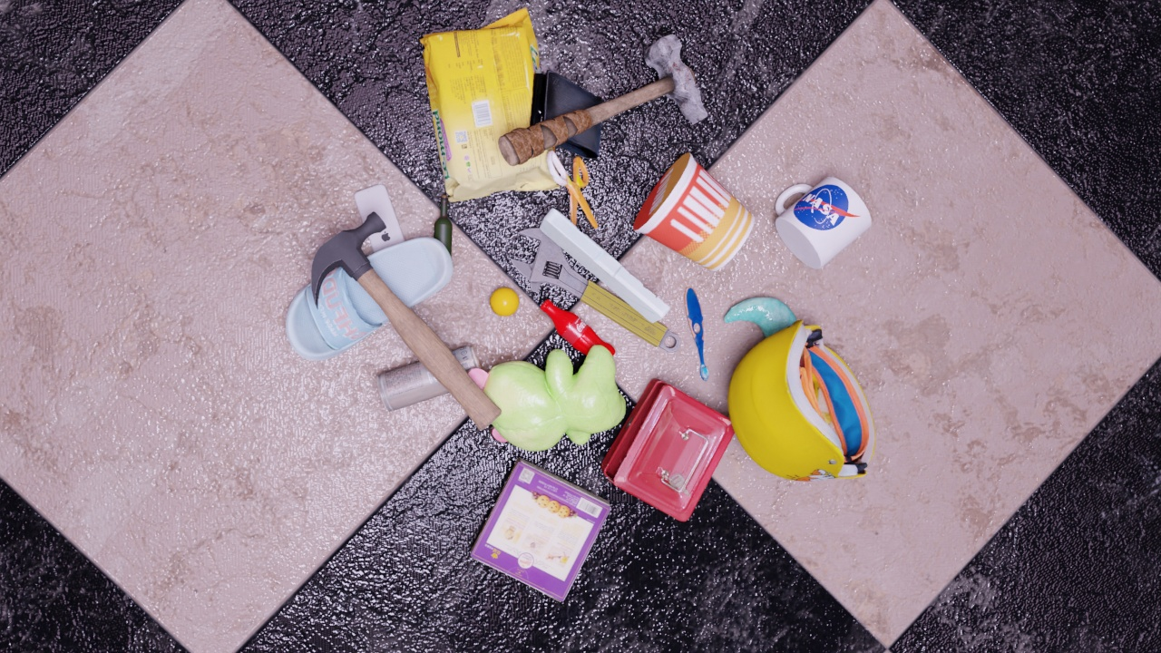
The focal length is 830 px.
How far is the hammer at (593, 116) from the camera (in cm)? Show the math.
Opposite edges: (499, 147), (693, 75)
Actual size across the line of sight ≈ 27.1 cm
Size in pixels = sqrt((693 - 499)^2 + (147 - 75)^2) = 207 px
Depth = focal length * actual size / size in pixels = 830 * 27.1 / 207 = 108.7 cm
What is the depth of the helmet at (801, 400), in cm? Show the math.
Opposite edges: (800, 320), (800, 480)
Actual size across the line of sight ≈ 21.2 cm
Size in pixels = 480 - 320 = 160 px
Depth = focal length * actual size / size in pixels = 830 * 21.2 / 160 = 110.0 cm
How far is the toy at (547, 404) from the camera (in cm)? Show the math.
Opposite edges: (491, 432), (624, 399)
Actual size across the line of sight ≈ 18.2 cm
Size in pixels = sqrt((624 - 491)^2 + (432 - 399)^2) = 137 px
Depth = focal length * actual size / size in pixels = 830 * 18.2 / 137 = 110.3 cm
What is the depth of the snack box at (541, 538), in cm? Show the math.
Opposite edges: (568, 481), (518, 581)
Actual size across the line of sight ≈ 15.3 cm
Size in pixels = sqrt((568 - 518)^2 + (581 - 481)^2) = 112 px
Depth = focal length * actual size / size in pixels = 830 * 15.3 / 112 = 113.4 cm
